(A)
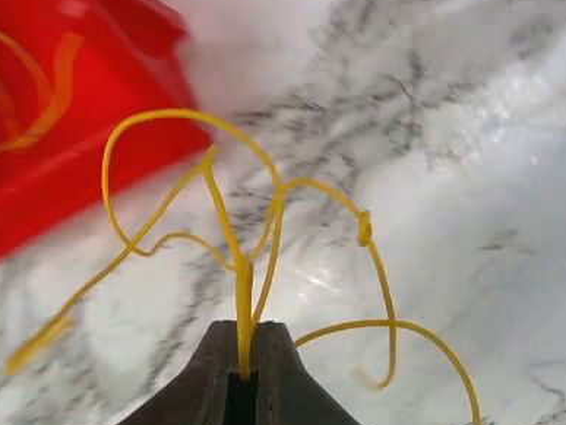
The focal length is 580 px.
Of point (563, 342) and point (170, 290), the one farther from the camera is point (170, 290).
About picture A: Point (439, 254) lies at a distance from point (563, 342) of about 53mm.
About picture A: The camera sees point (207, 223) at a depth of 242mm.
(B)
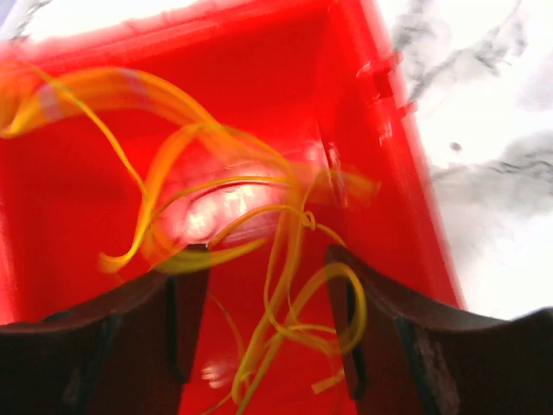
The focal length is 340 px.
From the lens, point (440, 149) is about 151mm away.
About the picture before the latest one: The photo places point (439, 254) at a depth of 213mm.
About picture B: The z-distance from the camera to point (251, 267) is 170mm.
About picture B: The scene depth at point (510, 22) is 139mm.
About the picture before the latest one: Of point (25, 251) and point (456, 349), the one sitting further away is point (25, 251).
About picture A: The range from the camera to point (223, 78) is 240mm.
